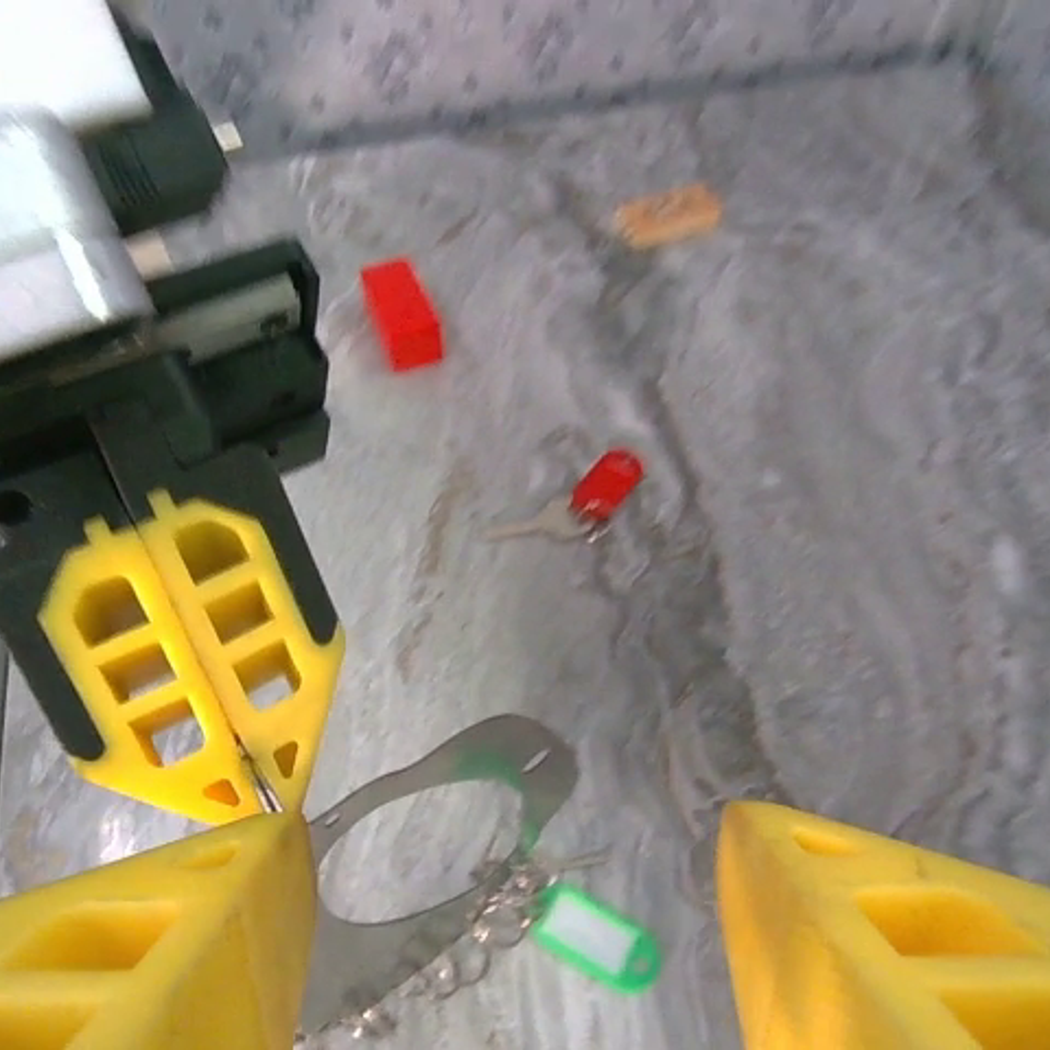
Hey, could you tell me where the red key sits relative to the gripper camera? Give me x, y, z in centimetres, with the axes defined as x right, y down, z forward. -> [4.4, -1.7, 41.6]
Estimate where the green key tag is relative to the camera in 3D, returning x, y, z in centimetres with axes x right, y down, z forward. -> [3.1, 14.9, 30.4]
